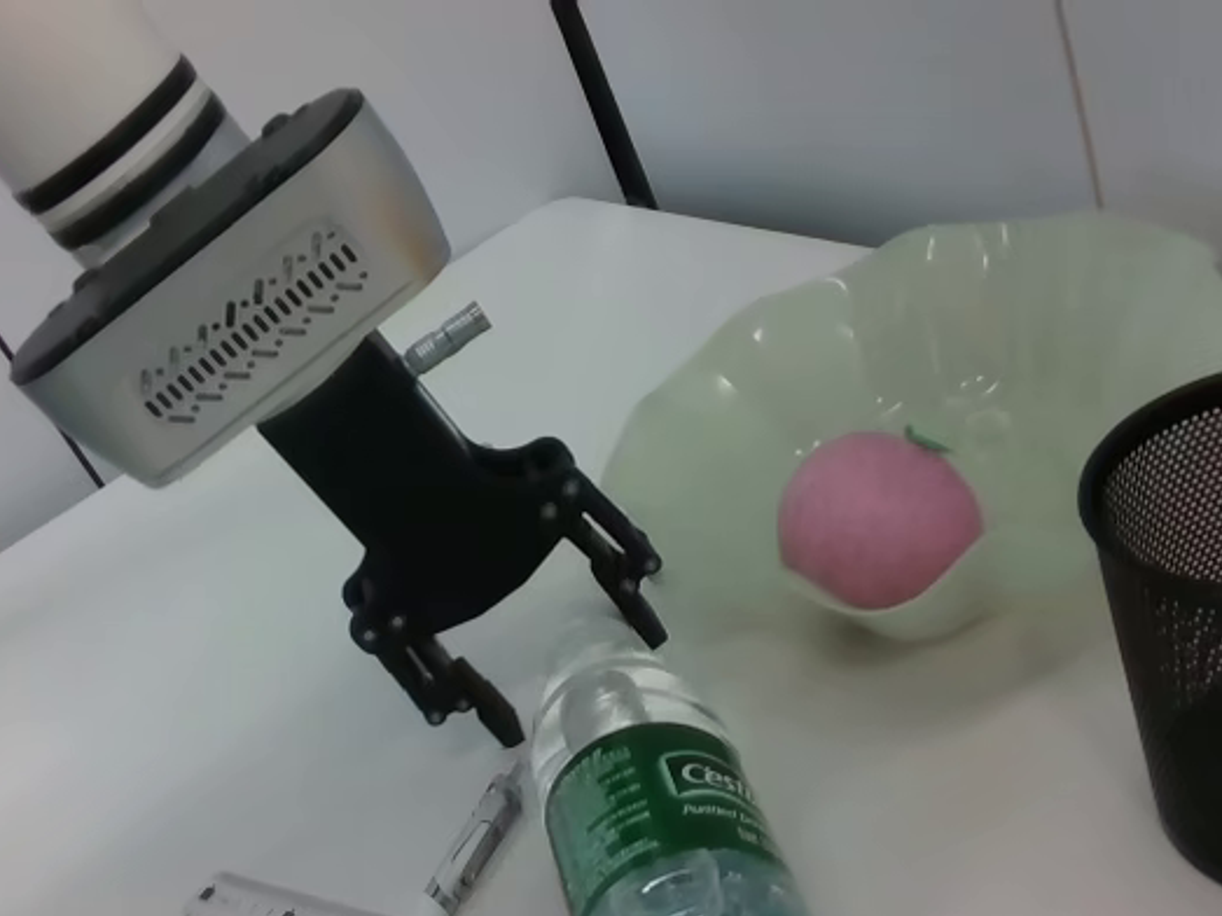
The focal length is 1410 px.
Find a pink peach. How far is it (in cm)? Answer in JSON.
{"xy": [868, 517], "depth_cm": 43.8}
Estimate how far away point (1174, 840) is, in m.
0.360
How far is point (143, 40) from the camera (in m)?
0.331
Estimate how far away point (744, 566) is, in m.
0.473
